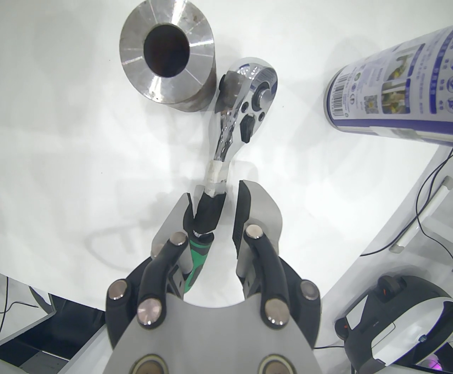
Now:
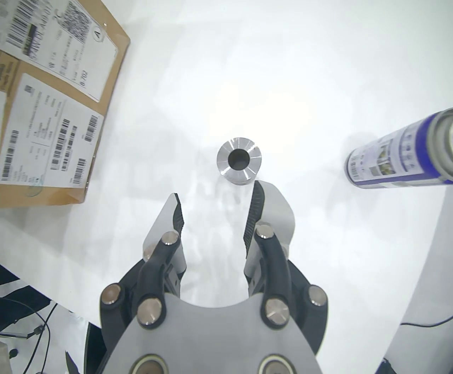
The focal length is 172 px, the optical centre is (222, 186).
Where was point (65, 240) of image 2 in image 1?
out of view
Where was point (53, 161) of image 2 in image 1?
out of view
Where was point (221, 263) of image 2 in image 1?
[146, 216]
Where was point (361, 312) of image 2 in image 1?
[302, 264]
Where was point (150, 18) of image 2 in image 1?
out of view
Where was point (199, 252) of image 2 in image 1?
[117, 203]
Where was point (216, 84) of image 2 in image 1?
out of view
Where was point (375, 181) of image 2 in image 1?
[365, 123]
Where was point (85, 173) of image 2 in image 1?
out of view
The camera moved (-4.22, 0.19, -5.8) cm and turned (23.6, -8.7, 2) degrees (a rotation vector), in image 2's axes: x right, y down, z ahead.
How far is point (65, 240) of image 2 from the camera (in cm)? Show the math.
Match in image 1: out of view, so can't triangulate
Estimated depth ≈ 23.5 cm
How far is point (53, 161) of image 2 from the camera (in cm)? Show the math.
Match in image 1: out of view, so can't triangulate
Estimated depth ≈ 17.4 cm
